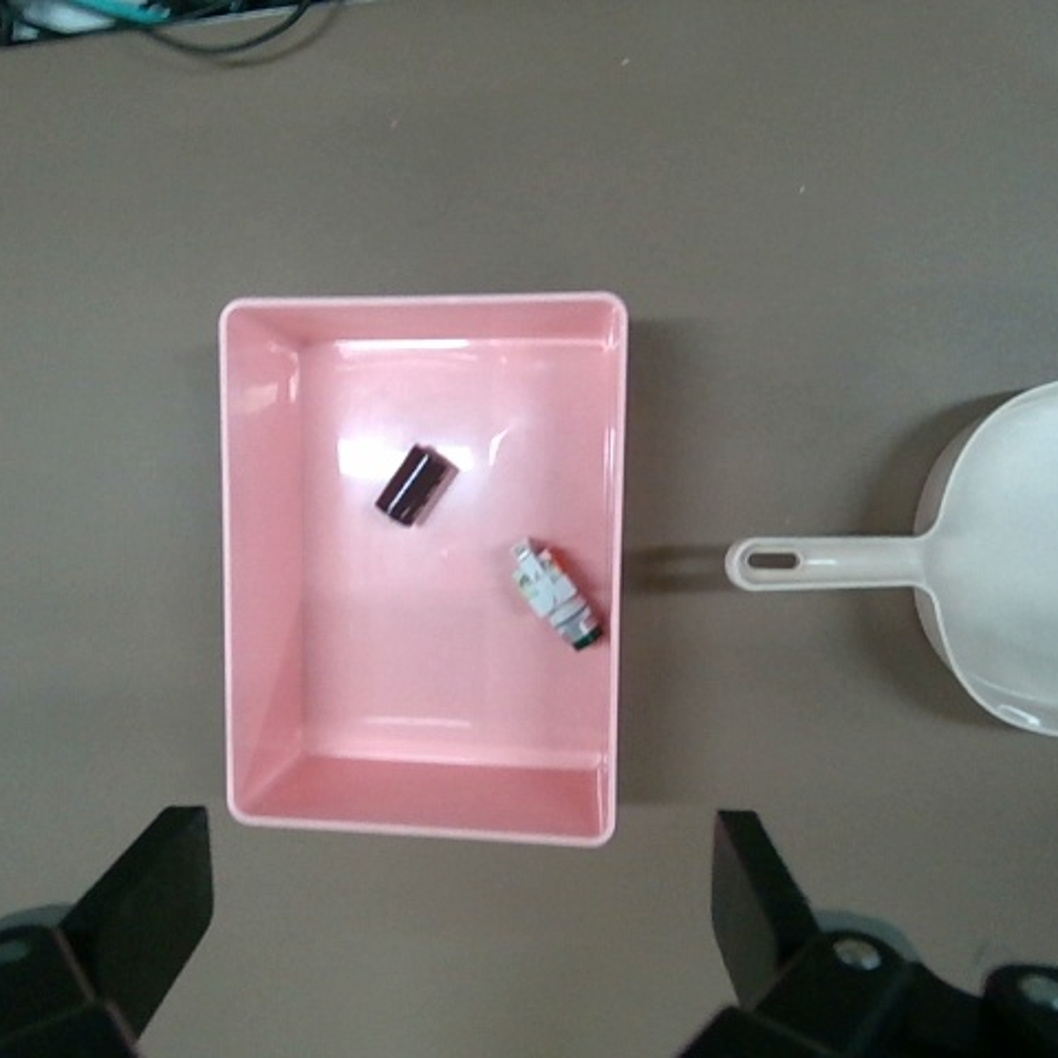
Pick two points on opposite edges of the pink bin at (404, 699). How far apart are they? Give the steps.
Actual size ≈ 25.9 cm
Edges: (225, 569), (618, 569)
Size in pixels = 618 - 225 = 393 px
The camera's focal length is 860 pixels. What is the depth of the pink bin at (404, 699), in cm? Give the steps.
Distance = focal length · actual size / size in pixels = 860 · 25.9 / 393 = 56.7 cm
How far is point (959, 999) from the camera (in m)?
0.104
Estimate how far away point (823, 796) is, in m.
0.586
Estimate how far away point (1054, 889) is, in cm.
57.2
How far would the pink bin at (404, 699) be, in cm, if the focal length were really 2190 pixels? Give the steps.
Distance = focal length · actual size / size in pixels = 2190 · 25.9 / 393 = 144.3 cm
